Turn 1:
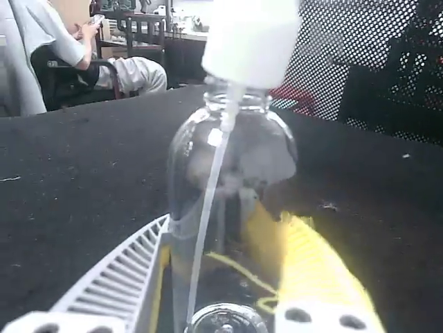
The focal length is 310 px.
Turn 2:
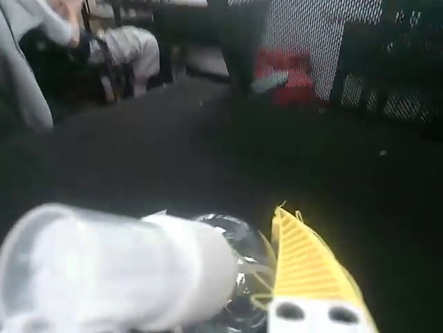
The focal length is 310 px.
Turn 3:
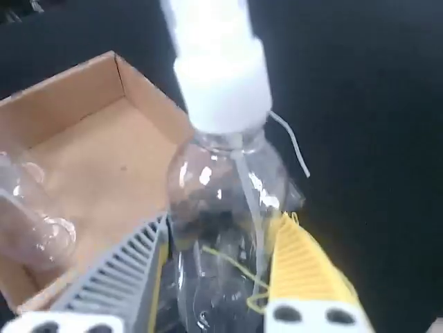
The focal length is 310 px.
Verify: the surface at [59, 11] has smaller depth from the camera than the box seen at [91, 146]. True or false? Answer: False.
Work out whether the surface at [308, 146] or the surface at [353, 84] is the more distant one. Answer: The surface at [353, 84].
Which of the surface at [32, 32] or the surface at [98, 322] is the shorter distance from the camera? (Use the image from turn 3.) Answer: The surface at [98, 322].
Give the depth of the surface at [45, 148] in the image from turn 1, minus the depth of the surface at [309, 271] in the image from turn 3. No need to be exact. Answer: 31 centimetres.
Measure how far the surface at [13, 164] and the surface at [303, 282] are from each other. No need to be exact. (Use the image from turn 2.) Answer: 33 centimetres.
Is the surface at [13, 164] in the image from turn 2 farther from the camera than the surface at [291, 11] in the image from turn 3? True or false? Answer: False.
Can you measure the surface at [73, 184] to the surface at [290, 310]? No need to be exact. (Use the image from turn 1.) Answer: 31 centimetres.
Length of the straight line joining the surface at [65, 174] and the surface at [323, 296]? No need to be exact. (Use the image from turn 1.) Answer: 33 centimetres.
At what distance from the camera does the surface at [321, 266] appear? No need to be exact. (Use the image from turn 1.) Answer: 9 centimetres.
